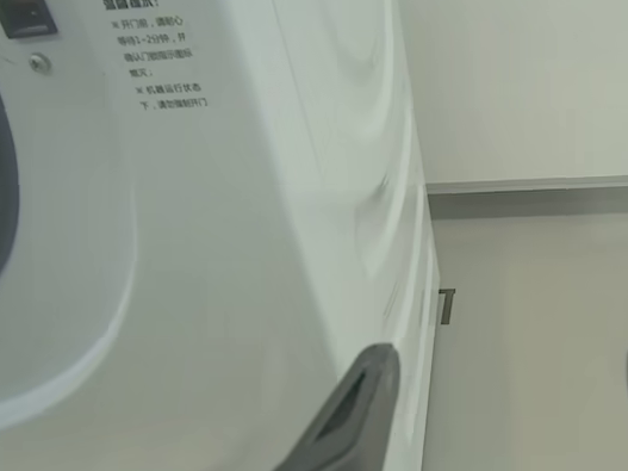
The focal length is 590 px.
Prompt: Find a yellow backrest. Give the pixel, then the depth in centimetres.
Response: I can't see the yellow backrest here.

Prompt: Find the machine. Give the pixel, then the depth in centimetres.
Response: (265, 142), 29.3 centimetres

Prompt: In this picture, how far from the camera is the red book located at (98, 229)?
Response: The camera can't see the red book from here.

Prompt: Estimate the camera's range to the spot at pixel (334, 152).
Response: 39.0 centimetres

